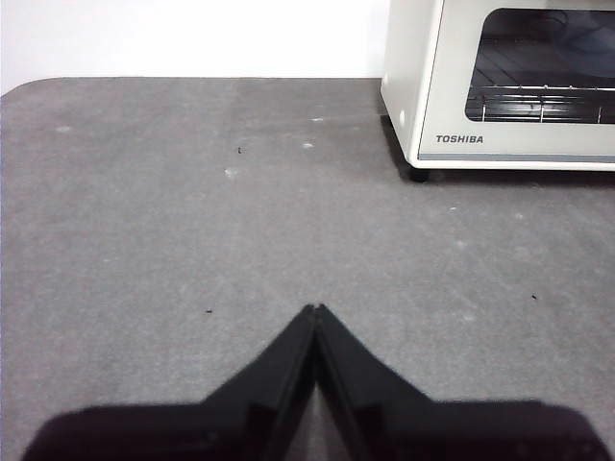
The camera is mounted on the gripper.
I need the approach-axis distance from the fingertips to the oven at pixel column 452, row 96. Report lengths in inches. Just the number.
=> 10.6
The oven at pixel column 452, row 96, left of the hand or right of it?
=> right
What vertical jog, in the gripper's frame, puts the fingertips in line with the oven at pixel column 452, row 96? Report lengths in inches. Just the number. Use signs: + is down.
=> -1.9
